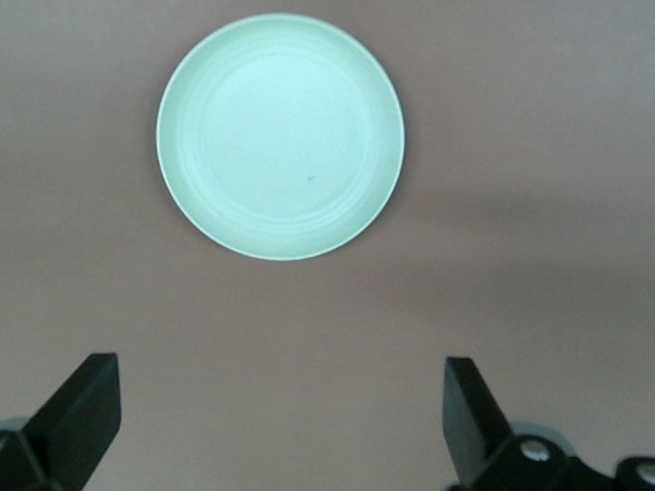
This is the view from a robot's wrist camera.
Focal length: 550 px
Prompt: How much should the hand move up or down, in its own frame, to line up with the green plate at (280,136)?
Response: Up 0.047 m.

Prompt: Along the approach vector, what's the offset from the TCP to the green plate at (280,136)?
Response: 0.366 m.

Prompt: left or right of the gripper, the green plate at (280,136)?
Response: Left.

